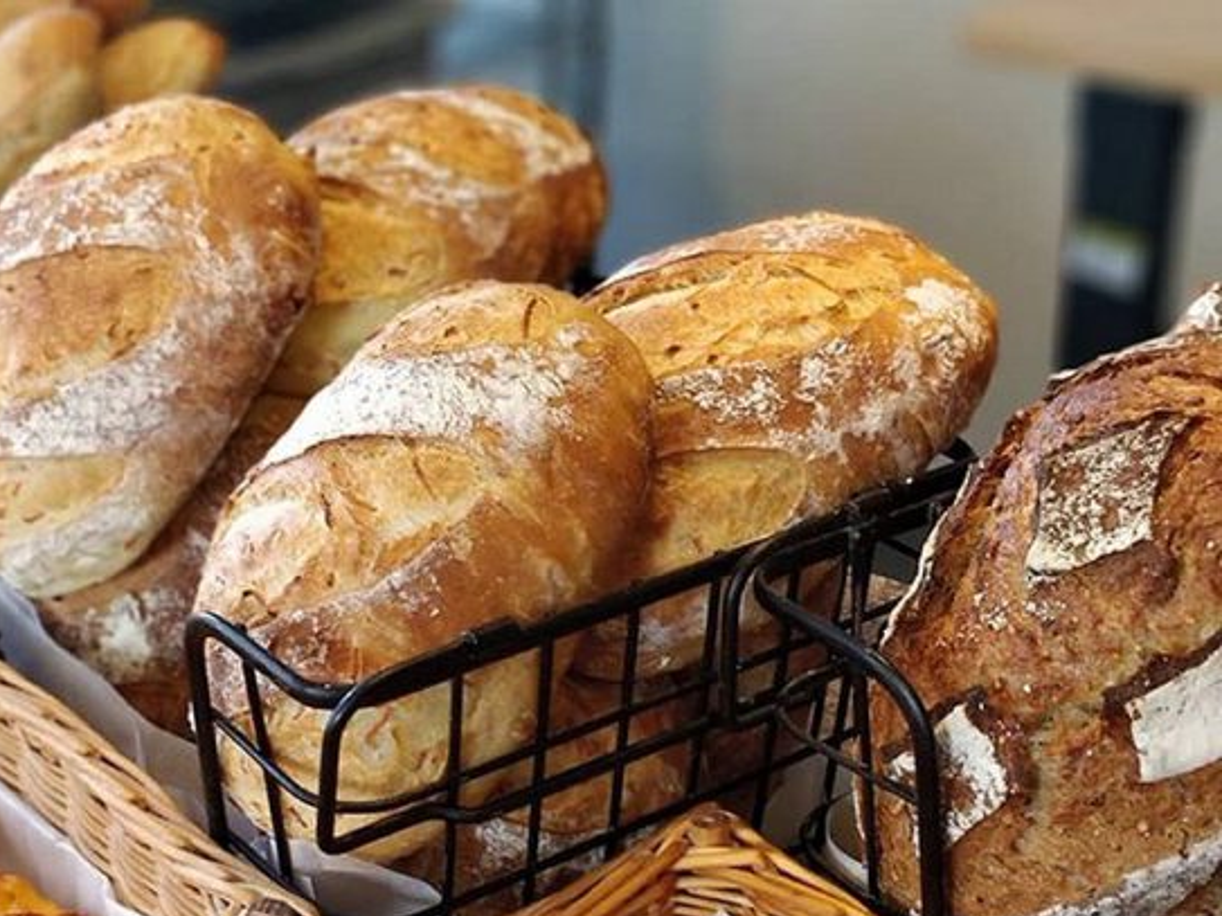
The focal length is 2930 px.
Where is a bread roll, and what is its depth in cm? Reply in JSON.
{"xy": [430, 530], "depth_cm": 108.6}
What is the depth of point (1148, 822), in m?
1.010
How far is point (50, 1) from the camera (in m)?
1.545
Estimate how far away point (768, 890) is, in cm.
109.6
